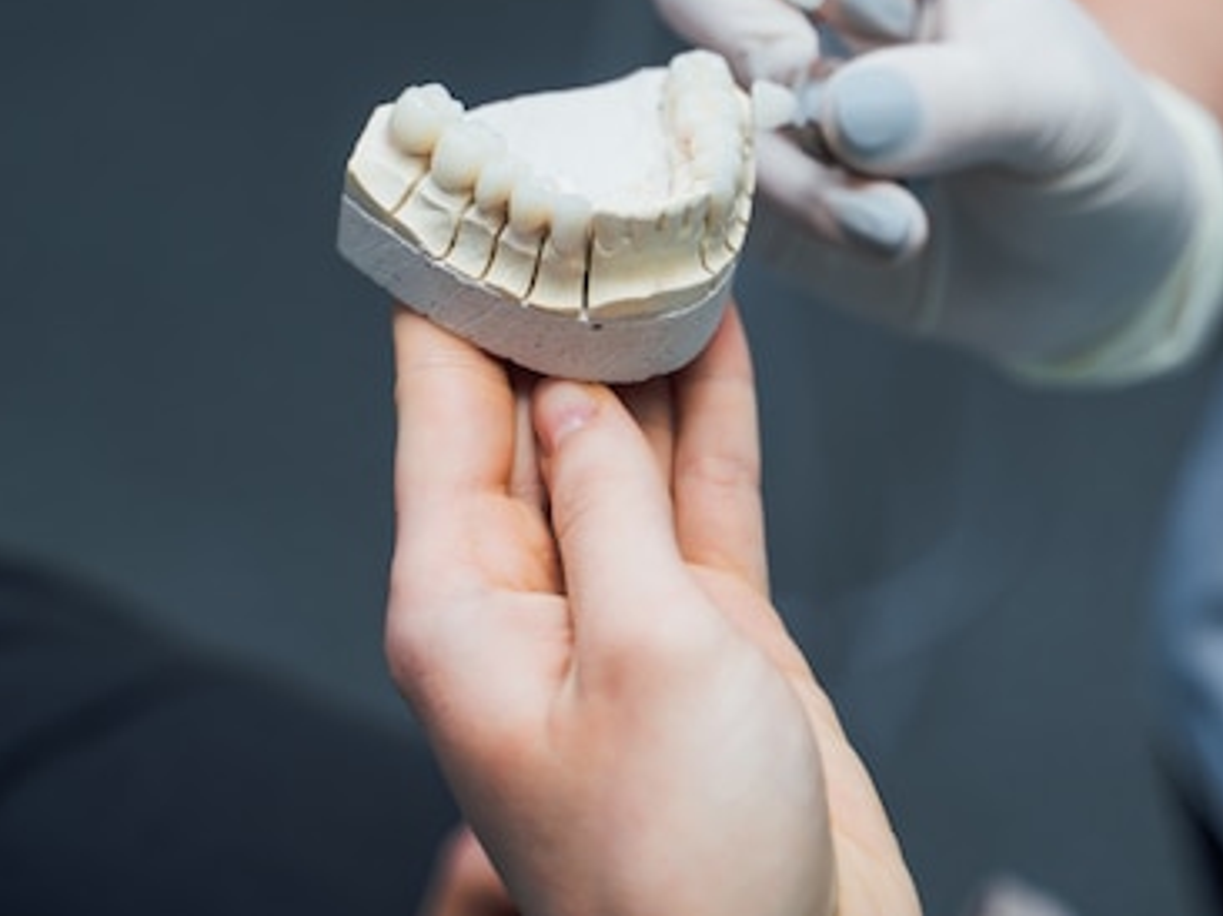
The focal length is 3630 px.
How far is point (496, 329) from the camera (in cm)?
57.4
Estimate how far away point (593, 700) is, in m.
0.526
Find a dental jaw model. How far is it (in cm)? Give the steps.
Location: (563, 215)
Endpoints: (339, 225), (750, 208)
Size in the image = sqrt((750 - 339)**2 + (225 - 208)**2) = 411 px
Actual size ~ 6.5 cm
Depth = focal length * actual size / size in the image = 3630 * 6.5 / 411 = 57.4 cm
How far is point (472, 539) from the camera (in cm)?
54.8
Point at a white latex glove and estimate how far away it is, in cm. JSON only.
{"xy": [950, 111], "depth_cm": 62.0}
